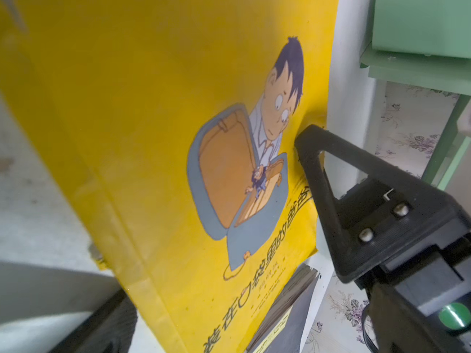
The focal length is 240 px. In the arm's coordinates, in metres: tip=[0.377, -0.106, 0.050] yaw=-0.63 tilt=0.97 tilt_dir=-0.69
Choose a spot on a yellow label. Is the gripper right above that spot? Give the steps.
Yellow label: at (285, 317)
Where the gripper would land: (195, 255)
Error right in the picture ≈ 0.102 m
Error up in the picture ≈ -0.194 m
Picture right, in the arm's axes = (cos(yaw), sin(yaw)) = (cos(-0.63), sin(-0.63)) = (0.808, -0.589)
Picture up, in the arm's axes = (-sin(yaw), cos(yaw)) = (0.589, 0.808)
Move = error right × picture right + error up × picture up = 0.102 × (0.808, -0.589) + (-0.194) × (0.589, 0.808) = (-0.032, -0.217) m
Target = tip + move = (0.377, -0.106) + (-0.032, -0.217) = (0.345, -0.323) m
Distance to move = √((-0.032)² + (-0.217)²) = 0.219 m
Lined up (within 0.02 m)? 0.219 ≥ 0.02, so no
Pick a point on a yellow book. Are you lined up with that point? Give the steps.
Yellow book: at (163, 84)
Where the gripper would land: (195, 255)
Error right in the picture ≈ -0.003 m
Error up in the picture ≈ 0.074 m
Picture right, in the arm's axes = (cos(yaw), sin(yaw)) = (cos(-0.63), sin(-0.63)) = (0.808, -0.589)
Picture up, in the arm's axes = (-sin(yaw), cos(yaw)) = (0.589, 0.808)
Move = error right × picture right + error up × picture up = -0.003 × (0.808, -0.589) + 0.074 × (0.589, 0.808) = (0.041, 0.062) m
Target = tip + move = (0.377, -0.106) + (0.041, 0.062) = (0.418, -0.044) m
Distance to move = √(0.041² + 0.062²) = 0.074 m
Lined up (within 0.02 m)? 0.074 ≥ 0.02, so no
